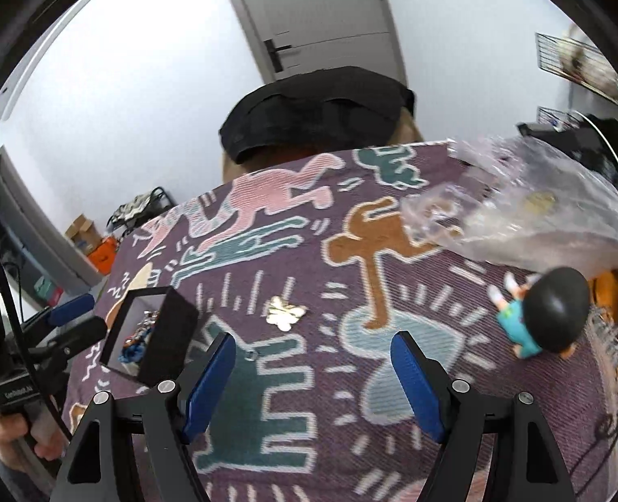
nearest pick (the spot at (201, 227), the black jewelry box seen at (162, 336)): the black jewelry box seen at (162, 336)
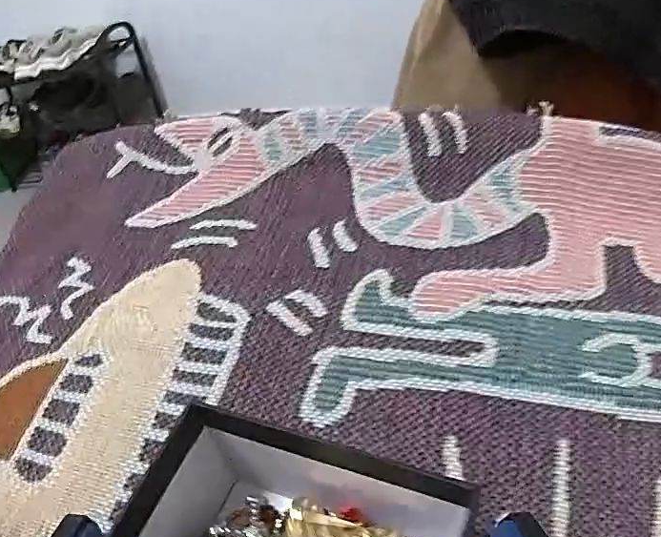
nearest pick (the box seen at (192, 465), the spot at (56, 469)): the box seen at (192, 465)
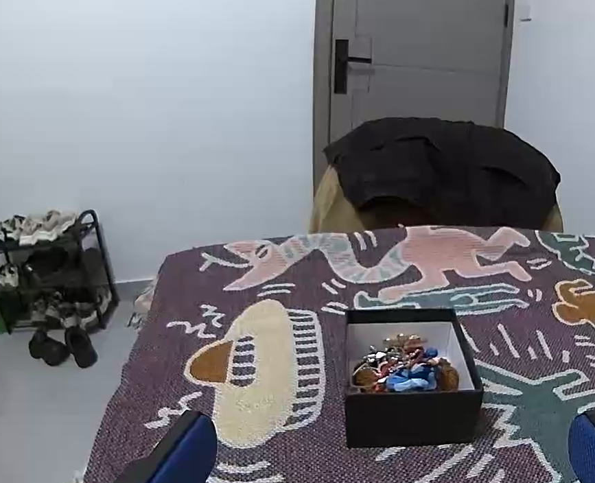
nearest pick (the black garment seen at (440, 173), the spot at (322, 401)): the spot at (322, 401)
